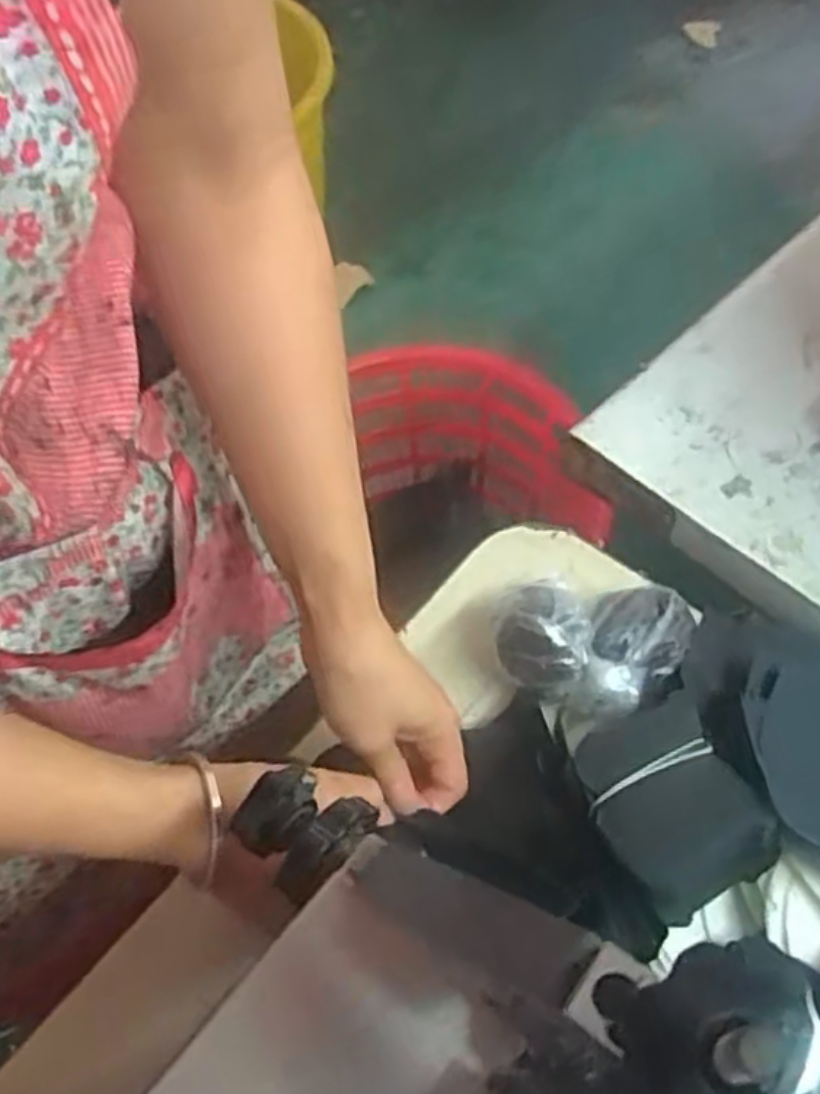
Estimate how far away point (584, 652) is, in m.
0.517
